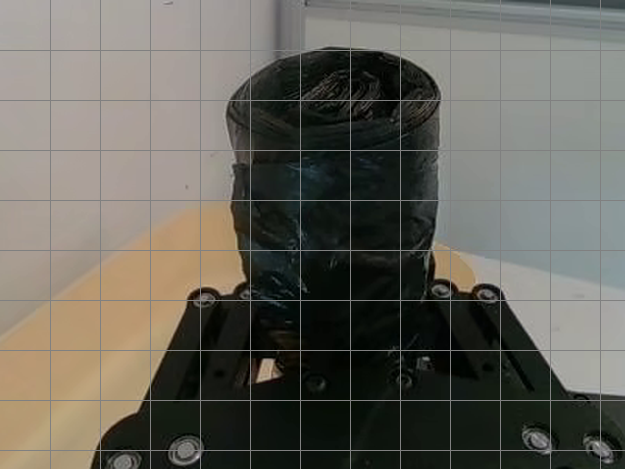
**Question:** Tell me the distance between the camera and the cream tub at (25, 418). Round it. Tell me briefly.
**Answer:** Looks like 41 centimetres.

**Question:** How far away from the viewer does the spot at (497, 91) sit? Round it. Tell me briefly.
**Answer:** Around 71 centimetres.

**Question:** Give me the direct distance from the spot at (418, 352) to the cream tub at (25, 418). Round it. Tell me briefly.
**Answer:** approx 35 centimetres

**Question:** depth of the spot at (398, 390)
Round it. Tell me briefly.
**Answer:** About 12 centimetres.

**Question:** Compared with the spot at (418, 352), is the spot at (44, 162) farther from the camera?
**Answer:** yes

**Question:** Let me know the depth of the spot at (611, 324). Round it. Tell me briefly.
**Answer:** Somewhere near 57 centimetres.

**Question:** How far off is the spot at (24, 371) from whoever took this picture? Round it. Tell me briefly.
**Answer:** Close to 42 centimetres.

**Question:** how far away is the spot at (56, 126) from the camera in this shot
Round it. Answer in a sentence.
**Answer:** The depth is 44 centimetres.

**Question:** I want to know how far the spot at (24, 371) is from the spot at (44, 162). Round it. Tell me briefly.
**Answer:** Around 14 centimetres, point to point.

